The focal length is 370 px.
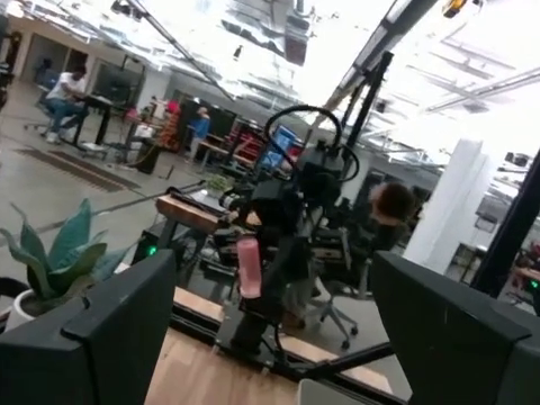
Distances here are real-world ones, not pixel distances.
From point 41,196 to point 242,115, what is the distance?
2933mm

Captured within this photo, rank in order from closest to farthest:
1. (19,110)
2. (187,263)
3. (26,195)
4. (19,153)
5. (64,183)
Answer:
(187,263)
(26,195)
(64,183)
(19,153)
(19,110)

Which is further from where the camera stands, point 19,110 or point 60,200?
point 19,110

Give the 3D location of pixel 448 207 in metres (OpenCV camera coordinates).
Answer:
(2.187, 0.064, 4.605)

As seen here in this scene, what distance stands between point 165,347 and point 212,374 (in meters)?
0.100

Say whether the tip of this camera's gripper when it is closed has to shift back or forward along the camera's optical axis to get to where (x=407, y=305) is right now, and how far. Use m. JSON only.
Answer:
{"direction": "back", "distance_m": 0.021}

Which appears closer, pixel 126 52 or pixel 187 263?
pixel 187 263

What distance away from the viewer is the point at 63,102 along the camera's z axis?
5065 mm

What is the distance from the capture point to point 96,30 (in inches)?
202.30

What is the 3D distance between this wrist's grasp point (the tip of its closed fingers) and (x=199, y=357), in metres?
0.645

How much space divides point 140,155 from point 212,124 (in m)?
1.202

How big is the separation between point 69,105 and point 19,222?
2948mm

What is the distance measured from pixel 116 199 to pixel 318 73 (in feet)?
10.625

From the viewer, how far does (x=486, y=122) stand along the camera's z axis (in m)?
4.762

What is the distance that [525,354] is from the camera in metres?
0.058

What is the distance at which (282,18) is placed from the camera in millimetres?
4411

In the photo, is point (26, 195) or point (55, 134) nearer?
point (26, 195)

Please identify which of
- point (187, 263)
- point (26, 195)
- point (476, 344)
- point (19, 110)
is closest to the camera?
point (476, 344)

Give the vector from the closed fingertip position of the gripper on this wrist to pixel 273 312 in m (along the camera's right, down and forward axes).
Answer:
(0.004, 0.197, 0.610)

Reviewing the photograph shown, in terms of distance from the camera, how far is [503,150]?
468.0 centimetres

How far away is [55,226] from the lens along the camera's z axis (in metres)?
2.952

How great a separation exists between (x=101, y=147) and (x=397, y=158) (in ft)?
14.333

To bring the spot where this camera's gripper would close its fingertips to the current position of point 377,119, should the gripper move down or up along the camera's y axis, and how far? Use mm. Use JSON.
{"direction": "up", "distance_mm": 1165}

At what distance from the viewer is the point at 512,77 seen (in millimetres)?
4143

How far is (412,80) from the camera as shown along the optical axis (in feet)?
16.223

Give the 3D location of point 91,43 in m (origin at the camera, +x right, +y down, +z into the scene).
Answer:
(-2.614, -2.333, 5.165)

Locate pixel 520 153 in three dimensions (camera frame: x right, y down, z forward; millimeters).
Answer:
(3095, -606, 4677)
